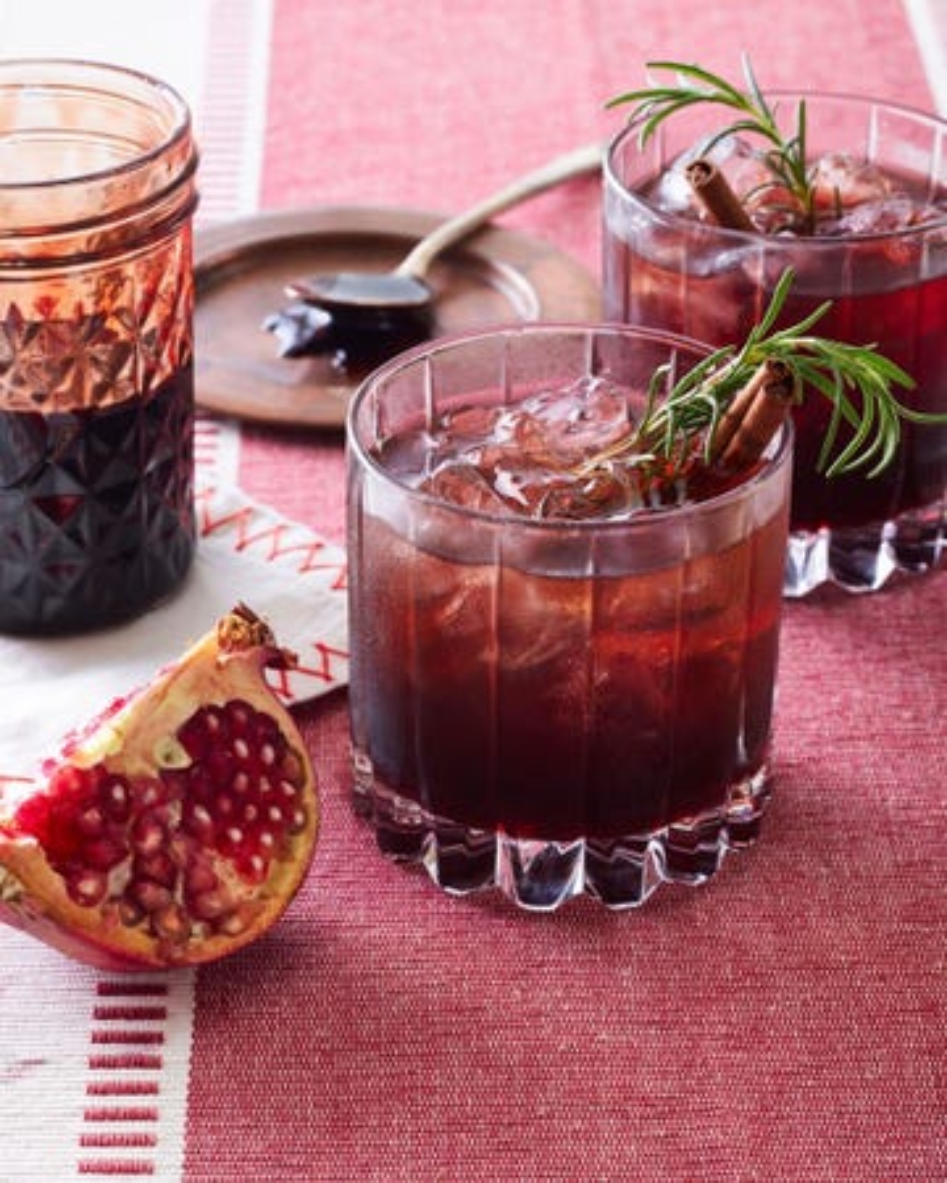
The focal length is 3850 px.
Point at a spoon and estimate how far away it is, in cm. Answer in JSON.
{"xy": [401, 290], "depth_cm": 98.5}
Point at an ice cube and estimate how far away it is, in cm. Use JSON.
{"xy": [464, 487], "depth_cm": 77.4}
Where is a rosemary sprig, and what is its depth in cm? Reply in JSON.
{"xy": [808, 369], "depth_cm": 77.2}
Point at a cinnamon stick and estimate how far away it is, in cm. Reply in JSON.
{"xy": [753, 416], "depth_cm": 76.6}
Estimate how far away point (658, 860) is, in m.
0.796
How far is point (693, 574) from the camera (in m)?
0.758
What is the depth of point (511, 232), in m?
1.030
